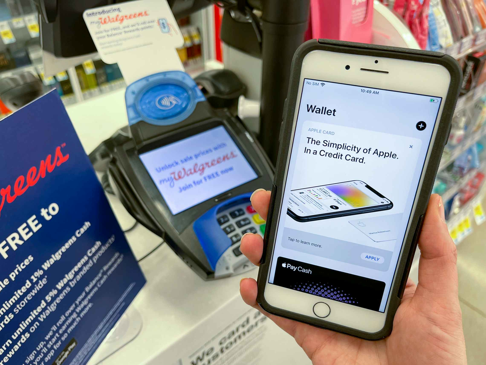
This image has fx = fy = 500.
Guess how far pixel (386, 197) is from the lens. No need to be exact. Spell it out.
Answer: twenty-eight centimetres
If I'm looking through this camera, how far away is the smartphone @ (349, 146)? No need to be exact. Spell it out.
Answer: twenty-eight centimetres
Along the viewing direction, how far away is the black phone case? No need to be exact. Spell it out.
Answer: twenty-seven centimetres
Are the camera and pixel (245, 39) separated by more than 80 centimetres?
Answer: no
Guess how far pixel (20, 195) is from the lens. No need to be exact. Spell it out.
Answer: twenty-three centimetres
